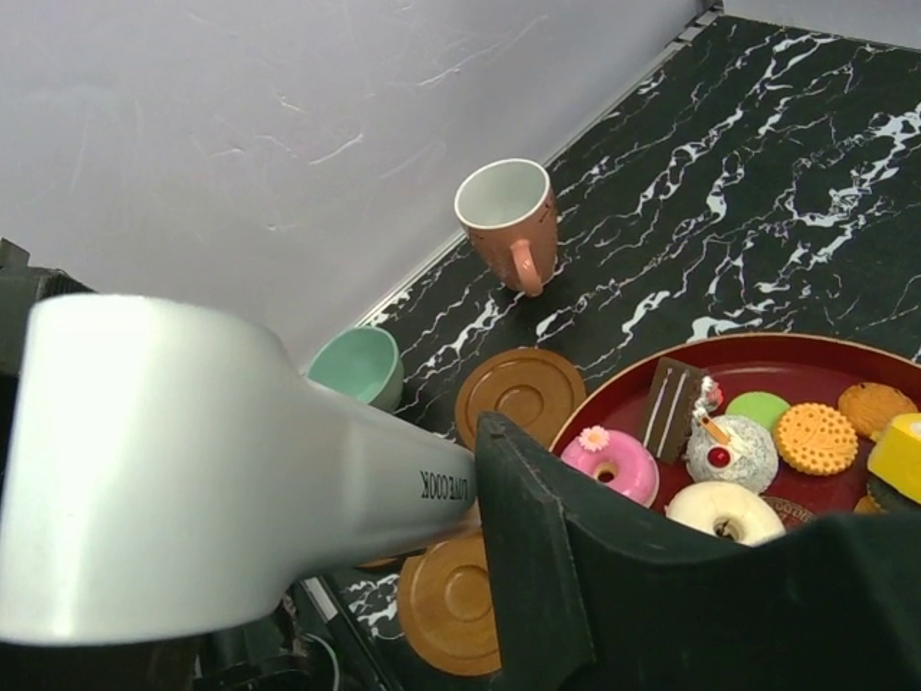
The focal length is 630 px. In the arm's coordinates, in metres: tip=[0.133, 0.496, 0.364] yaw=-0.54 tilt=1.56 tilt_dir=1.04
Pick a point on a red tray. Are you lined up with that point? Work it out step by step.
Red tray: at (802, 367)
Where the gripper would land if lowered vertically: (600, 688)
Offset right in the picture ≈ 0.185 m
Offset up in the picture ≈ 0.188 m
Picture right, in the arm's axes = (cos(yaw), sin(yaw)) = (cos(-0.54), sin(-0.54)) = (0.858, -0.514)
Picture up, in the arm's axes = (-sin(yaw), cos(yaw)) = (0.514, 0.858)
Move = offset right * picture right + offset up * picture up = 0.185 * (0.858, -0.514) + 0.188 * (0.514, 0.858) = (0.255, 0.066) m
Goal = tip + move = (0.133, 0.496) + (0.255, 0.066) = (0.388, 0.562) m
Length of the move = sqrt(0.255^2 + 0.066^2) = 0.263 m
Lined up (within 0.02 m)? 0.263 >= 0.02, so no
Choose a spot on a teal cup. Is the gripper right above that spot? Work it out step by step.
Teal cup: at (356, 363)
Where the gripper would land if lowered vertically: (600, 688)
Offset right in the picture ≈ -0.152 m
Offset up in the picture ≈ 0.274 m
Picture right, in the arm's axes = (cos(yaw), sin(yaw)) = (cos(-0.54), sin(-0.54)) = (0.858, -0.514)
Picture up, in the arm's axes = (-sin(yaw), cos(yaw)) = (0.514, 0.858)
Move = offset right * picture right + offset up * picture up = -0.152 * (0.858, -0.514) + 0.274 * (0.514, 0.858) = (0.010, 0.313) m
Goal = tip + move = (0.133, 0.496) + (0.010, 0.313) = (0.143, 0.809) m
Length of the move = sqrt(0.010^2 + 0.313^2) = 0.313 m
Lined up (within 0.02 m)? 0.313 >= 0.02, so no
